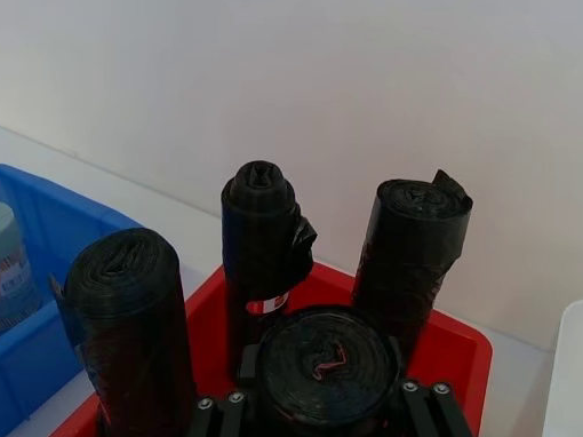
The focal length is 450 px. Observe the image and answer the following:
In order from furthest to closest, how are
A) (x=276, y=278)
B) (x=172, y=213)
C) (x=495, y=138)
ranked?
(x=172, y=213), (x=495, y=138), (x=276, y=278)

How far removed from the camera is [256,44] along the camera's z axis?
0.348 metres

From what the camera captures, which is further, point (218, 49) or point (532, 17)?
point (218, 49)

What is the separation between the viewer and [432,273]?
21.8cm

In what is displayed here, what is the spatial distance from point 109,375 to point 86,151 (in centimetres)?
41.3

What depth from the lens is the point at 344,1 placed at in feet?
0.985

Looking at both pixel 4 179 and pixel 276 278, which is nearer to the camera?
pixel 276 278

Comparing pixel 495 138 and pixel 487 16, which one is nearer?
pixel 487 16

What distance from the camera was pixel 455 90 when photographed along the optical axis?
0.958 feet

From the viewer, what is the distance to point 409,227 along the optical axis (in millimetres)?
206

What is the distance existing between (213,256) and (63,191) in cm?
13.8

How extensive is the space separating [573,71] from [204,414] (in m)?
0.266

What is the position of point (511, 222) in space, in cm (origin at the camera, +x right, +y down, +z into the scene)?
(15.9, 0.3, 31.7)

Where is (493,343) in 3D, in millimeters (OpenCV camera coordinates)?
(166, 103, 361)

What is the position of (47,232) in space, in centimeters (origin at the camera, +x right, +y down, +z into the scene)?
(-20.2, 1.2, 38.0)

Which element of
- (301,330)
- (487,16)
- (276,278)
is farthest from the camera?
(487,16)

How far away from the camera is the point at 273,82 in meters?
0.358

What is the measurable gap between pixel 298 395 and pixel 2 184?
35.1 cm

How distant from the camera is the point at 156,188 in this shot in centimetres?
49.3

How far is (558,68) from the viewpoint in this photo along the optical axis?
0.256m

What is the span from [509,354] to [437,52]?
241 millimetres

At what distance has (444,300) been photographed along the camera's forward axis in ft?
1.254

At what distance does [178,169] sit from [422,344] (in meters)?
0.294
